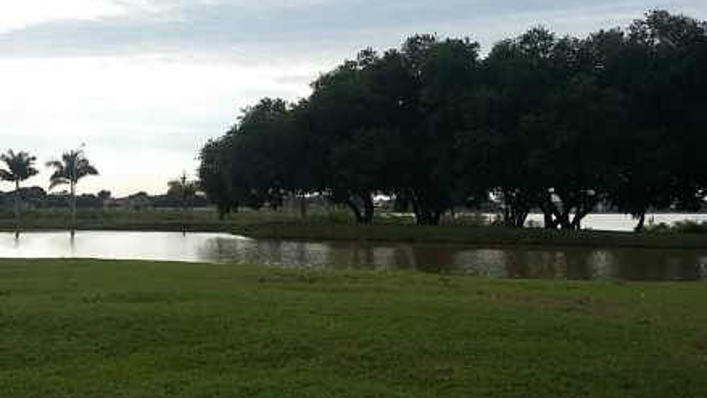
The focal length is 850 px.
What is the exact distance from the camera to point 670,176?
1991 inches

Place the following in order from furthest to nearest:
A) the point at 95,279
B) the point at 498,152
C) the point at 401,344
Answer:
the point at 498,152 > the point at 95,279 > the point at 401,344

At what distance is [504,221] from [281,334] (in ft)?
181

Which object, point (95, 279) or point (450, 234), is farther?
point (450, 234)

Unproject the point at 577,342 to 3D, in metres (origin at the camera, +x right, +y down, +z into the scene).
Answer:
(2.57, 1.65, 9.90)

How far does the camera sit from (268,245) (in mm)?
46516

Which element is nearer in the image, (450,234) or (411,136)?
(450,234)

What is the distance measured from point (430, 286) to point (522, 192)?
3819 cm

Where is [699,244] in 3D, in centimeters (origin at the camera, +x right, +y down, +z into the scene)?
(1769, 231, 4444)

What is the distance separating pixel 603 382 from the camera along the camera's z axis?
831 centimetres

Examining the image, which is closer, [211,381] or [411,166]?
[211,381]

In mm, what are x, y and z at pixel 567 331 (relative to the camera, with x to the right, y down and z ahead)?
(2609, 1613, 10505)

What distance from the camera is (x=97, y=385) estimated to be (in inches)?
312

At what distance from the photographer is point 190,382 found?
808cm

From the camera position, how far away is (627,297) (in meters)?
15.1

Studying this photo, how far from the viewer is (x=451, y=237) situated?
170 feet

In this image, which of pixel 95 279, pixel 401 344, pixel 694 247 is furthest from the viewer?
pixel 694 247

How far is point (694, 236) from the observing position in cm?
4727

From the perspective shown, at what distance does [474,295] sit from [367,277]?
166 inches

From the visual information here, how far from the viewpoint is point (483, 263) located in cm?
3304

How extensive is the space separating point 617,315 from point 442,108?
45707 mm

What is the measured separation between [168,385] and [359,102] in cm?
5495

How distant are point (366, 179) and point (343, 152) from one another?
2477 mm
